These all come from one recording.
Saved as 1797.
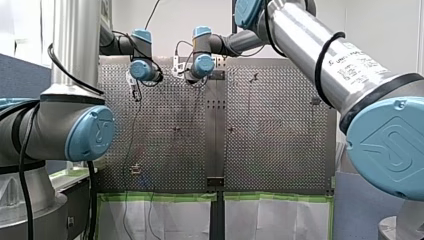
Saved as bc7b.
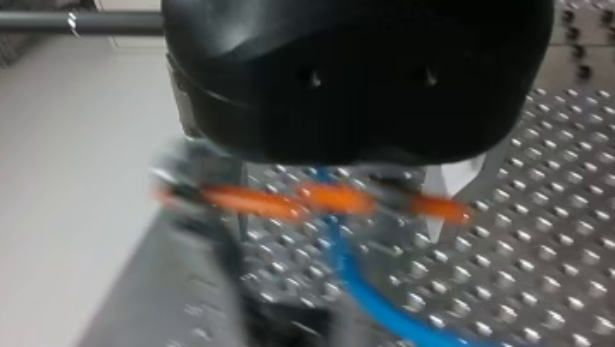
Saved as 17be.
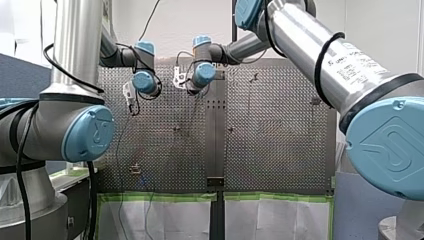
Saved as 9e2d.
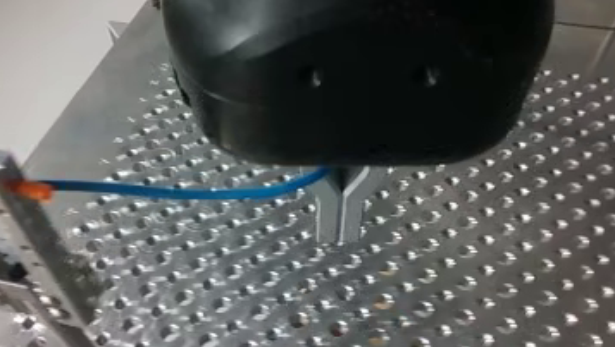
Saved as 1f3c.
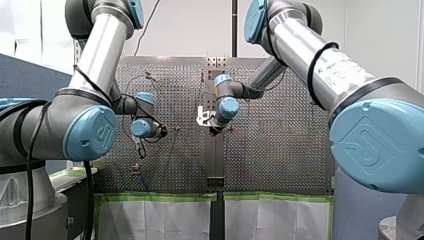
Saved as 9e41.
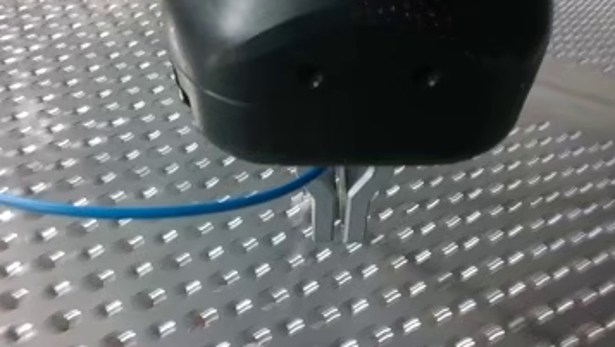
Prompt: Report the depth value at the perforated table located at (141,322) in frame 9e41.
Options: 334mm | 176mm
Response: 176mm

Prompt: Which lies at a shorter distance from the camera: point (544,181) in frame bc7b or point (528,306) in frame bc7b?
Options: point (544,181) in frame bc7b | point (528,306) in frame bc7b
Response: point (528,306) in frame bc7b

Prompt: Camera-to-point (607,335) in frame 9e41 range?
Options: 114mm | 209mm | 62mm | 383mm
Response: 209mm

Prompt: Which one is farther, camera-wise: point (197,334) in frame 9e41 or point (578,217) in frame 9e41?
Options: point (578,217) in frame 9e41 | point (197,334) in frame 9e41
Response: point (578,217) in frame 9e41

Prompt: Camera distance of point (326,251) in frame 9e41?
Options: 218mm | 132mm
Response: 218mm

